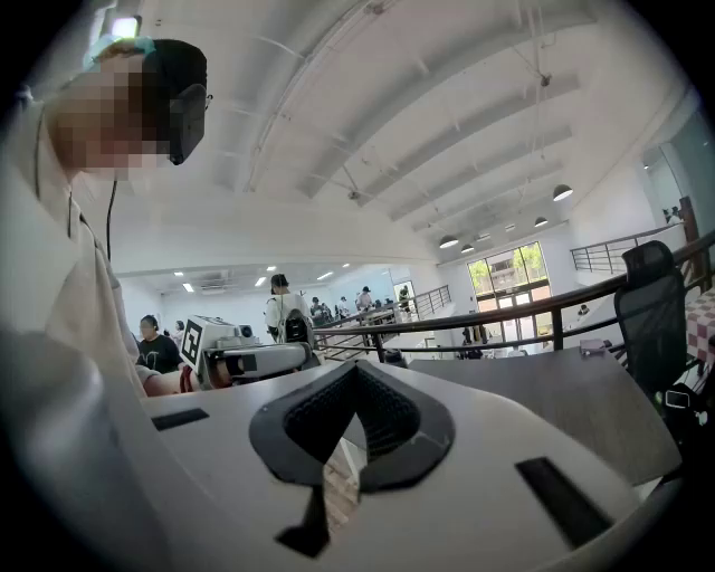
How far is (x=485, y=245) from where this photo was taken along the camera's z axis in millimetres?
5834

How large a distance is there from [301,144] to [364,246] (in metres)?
2.614

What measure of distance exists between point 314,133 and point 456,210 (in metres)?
4.784

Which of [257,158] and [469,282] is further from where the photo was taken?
[469,282]

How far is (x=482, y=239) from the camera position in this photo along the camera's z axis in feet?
19.127

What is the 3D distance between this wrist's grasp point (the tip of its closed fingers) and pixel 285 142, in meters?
2.899

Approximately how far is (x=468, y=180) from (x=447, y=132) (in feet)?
5.321

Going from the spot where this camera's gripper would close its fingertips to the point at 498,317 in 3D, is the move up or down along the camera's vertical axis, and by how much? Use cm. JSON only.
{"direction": "down", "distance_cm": 18.1}

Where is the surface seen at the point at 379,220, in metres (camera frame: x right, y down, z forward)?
(0.547, -1.701, 4.742)

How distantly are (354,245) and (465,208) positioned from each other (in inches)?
151.63

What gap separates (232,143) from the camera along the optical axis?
1.473 metres

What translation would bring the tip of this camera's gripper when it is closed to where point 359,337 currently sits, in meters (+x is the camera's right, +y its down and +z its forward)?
(-0.021, 1.270, 3.580)

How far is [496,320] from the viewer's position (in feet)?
2.803

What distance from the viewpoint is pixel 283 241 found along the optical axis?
2.709 metres

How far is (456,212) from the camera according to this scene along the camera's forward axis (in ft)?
15.954

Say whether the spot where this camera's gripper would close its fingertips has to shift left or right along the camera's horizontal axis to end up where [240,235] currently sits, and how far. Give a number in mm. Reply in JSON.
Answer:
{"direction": "left", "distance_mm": 1806}

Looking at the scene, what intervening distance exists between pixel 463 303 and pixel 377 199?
545.5cm

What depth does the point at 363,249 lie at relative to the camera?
4.103 metres

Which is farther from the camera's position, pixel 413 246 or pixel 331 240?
pixel 413 246

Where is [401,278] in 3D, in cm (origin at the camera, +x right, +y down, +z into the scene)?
(147.7, -1.9, 595.7)

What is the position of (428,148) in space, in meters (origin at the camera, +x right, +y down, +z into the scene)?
(1.336, -2.581, 2.704)

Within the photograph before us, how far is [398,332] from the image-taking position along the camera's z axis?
139.4cm

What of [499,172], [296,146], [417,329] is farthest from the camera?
[499,172]

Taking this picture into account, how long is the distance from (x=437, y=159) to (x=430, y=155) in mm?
382

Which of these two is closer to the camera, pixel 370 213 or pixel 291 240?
pixel 291 240

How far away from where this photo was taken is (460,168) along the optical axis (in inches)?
129.72

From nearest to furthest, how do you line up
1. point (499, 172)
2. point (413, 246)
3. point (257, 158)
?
point (257, 158) → point (499, 172) → point (413, 246)
